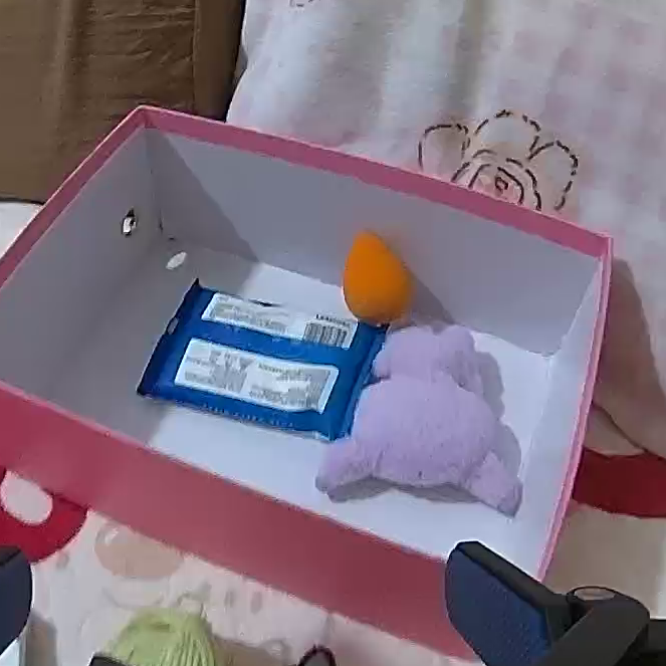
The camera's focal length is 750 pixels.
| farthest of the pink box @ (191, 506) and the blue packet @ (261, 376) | the blue packet |
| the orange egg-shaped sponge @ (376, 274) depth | 41.4cm |
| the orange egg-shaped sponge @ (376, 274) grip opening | 4.1cm |
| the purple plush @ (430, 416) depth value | 37.8cm |
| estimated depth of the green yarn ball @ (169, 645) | 29.0cm |
